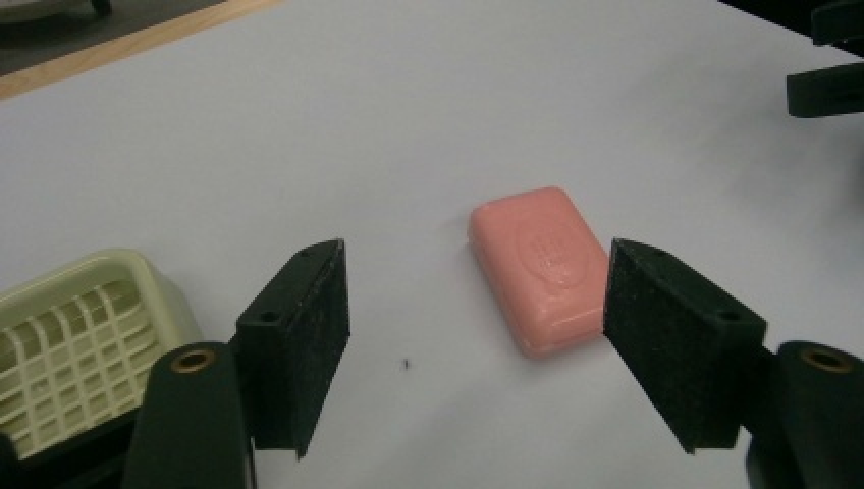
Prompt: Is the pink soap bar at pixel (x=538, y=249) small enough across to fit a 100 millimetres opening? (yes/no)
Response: yes

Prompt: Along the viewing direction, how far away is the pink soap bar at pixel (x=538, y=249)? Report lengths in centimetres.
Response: 20.5 centimetres

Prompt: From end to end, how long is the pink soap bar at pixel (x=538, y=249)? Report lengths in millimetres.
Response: 76 millimetres

